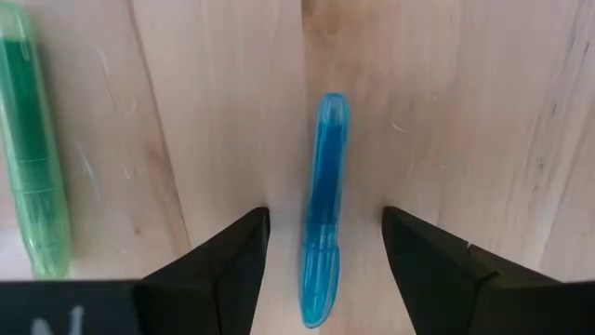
Operator: If a laser pointer held at the blue marker at (319, 285) put its dot on the slim translucent green marker at (25, 122), in which direction across the image was it shining, right or left?
Robot: left
Operator: Which of the slim translucent green marker at (25, 122) or the blue marker at (319, 285) could be slid right, as the camera sees it, without getting any closer to the other?
Robot: the blue marker
